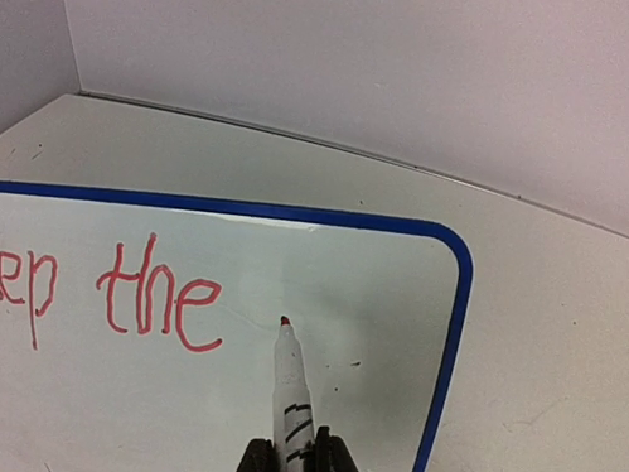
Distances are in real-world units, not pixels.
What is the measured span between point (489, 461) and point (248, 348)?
225 mm

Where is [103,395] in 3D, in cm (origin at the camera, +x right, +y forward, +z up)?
(-10.6, 19.3, -8.1)

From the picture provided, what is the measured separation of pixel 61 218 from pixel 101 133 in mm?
517

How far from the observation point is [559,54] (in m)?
0.423

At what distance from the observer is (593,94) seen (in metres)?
0.429

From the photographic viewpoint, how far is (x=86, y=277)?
0.181 metres

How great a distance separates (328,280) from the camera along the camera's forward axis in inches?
6.78

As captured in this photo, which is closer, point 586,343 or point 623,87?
point 586,343

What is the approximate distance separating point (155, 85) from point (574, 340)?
739 mm

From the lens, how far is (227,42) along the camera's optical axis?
0.599 m

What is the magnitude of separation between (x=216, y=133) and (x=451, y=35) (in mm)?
357

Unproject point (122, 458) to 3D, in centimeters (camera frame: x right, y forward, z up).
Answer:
(-10.3, 20.0, -12.2)

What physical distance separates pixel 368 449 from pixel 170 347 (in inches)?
4.06

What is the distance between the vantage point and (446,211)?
50.2 centimetres

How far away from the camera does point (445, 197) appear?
1.718 ft

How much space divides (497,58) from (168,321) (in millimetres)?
470

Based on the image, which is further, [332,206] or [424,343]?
[332,206]

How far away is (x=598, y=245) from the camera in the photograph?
470 mm

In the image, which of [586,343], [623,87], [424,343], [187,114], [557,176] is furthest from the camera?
[187,114]

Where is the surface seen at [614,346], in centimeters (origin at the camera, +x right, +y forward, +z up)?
(30.4, 35.8, -11.0)

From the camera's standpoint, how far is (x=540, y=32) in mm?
417

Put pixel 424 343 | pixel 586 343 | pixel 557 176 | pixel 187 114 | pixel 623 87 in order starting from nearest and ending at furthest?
pixel 424 343, pixel 586 343, pixel 623 87, pixel 557 176, pixel 187 114

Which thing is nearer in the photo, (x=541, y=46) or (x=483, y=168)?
(x=541, y=46)
